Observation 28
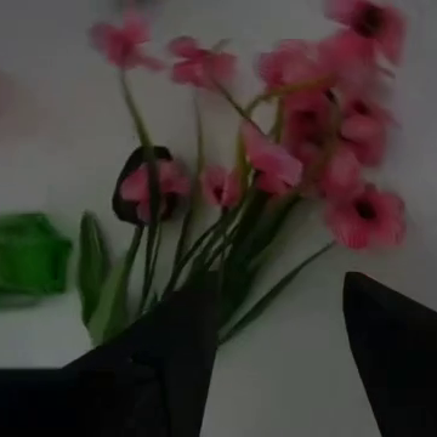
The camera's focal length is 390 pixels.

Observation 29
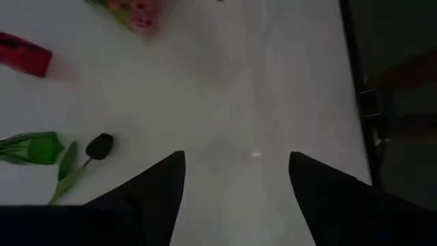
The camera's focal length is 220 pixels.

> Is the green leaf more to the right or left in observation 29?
Left
